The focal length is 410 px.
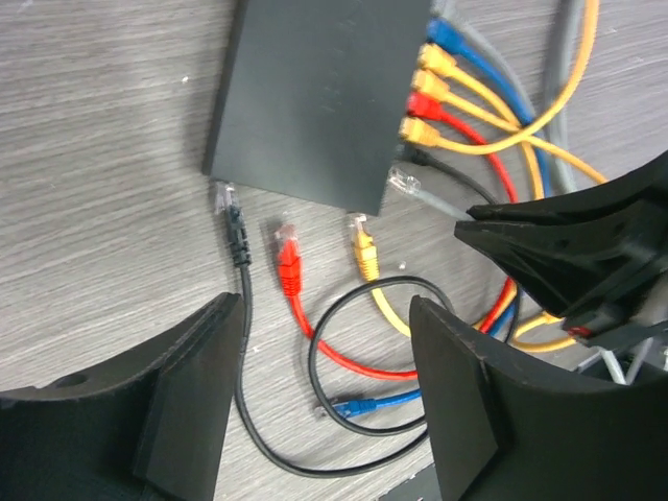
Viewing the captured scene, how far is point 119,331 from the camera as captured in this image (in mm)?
212

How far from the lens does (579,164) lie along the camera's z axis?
0.302 m

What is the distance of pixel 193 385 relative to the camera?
96 mm

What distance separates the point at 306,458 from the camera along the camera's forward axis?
0.947 ft

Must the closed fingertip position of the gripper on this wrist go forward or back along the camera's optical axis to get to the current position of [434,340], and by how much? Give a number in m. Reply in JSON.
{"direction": "back", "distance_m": 0.036}

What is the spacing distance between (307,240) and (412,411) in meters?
0.173

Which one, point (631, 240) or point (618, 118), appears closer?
point (631, 240)

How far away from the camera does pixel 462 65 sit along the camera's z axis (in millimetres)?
273

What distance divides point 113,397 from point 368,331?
0.774ft

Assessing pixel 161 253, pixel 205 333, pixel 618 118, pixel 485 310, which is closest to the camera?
pixel 205 333

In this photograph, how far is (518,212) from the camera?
0.756 feet

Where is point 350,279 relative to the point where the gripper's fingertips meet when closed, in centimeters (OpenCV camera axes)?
(1.3, -0.1, 12.1)

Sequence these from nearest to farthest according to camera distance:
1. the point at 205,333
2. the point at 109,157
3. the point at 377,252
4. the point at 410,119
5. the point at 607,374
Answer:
the point at 205,333, the point at 109,157, the point at 410,119, the point at 377,252, the point at 607,374

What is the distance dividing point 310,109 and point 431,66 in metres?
0.089

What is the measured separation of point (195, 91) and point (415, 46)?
4.76 inches

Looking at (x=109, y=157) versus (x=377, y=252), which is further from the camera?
(x=377, y=252)

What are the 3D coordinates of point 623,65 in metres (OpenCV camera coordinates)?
(0.249, -0.162, 0.350)

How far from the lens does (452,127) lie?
0.921ft

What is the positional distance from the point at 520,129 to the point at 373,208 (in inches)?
5.76

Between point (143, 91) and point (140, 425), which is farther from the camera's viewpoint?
point (143, 91)

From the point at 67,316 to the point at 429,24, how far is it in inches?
9.61

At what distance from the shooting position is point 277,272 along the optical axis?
245 millimetres

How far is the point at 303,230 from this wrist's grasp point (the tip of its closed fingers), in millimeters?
104

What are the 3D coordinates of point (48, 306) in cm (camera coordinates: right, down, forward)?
(-13.7, 2.6, 19.4)

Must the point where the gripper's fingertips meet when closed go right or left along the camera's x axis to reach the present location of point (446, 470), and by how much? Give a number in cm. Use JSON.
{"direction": "right", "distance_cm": 3.2}

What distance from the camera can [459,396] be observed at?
0.304 ft

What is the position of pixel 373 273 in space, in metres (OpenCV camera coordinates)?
(0.024, 0.014, 0.261)
